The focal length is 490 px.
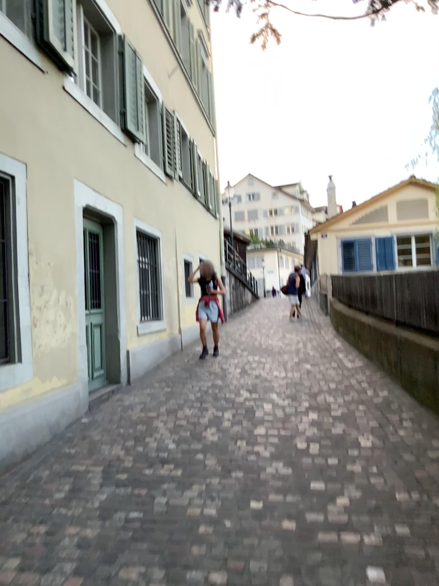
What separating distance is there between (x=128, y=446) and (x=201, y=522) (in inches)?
53.5

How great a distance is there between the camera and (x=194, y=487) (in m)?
3.10

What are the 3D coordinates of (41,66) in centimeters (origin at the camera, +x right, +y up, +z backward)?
(-151, 187, -413)

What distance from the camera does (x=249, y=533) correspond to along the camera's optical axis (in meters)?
2.58

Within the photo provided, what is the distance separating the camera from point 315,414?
483cm

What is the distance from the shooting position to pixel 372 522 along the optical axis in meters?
2.58

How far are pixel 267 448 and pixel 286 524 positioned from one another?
1.18 meters

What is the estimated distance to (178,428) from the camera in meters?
4.39

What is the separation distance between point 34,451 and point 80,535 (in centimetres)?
141

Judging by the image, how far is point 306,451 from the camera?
3846 millimetres

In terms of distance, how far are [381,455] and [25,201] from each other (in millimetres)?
3338

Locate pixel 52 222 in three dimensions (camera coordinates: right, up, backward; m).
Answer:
(-1.47, 0.57, -4.31)

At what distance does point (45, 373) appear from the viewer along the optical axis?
409cm

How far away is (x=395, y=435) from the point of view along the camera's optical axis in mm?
4012

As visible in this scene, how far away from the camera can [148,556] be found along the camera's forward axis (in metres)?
2.42

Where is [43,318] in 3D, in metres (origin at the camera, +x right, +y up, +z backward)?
(-1.48, -0.27, -4.11)

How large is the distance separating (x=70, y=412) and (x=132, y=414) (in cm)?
62
